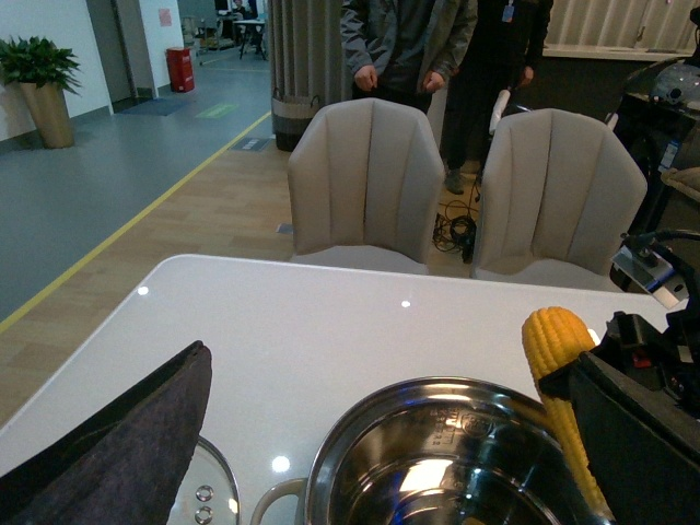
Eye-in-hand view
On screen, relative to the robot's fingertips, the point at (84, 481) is lower.
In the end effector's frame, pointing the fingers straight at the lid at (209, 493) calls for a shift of 15.0 cm to the left and 34.7 cm down.
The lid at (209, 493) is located 42.2 cm from the end effector's fingertips.
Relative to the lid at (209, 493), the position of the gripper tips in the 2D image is higher.
